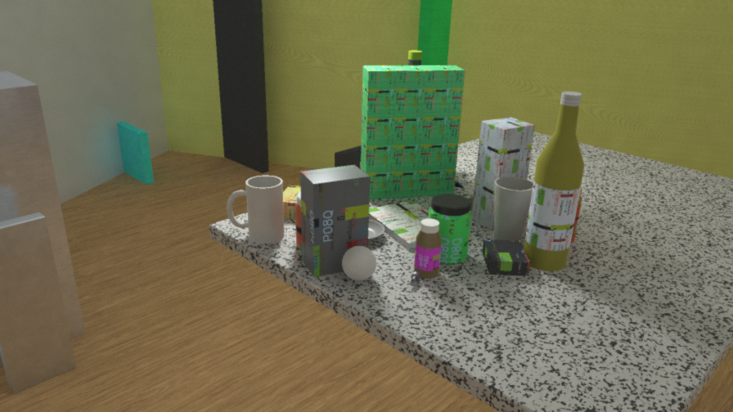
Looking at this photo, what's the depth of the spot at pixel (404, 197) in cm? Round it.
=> 131 centimeters
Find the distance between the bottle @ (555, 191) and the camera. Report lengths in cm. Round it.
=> 96 centimeters
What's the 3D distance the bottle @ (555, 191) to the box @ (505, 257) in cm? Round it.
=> 14 centimeters
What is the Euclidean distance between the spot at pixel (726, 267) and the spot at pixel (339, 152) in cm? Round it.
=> 211 centimeters
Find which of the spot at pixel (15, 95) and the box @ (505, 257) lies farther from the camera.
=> The spot at pixel (15, 95)
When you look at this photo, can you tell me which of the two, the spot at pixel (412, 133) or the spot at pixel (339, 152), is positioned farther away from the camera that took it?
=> The spot at pixel (339, 152)
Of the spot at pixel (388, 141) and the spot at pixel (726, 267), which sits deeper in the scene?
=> The spot at pixel (388, 141)
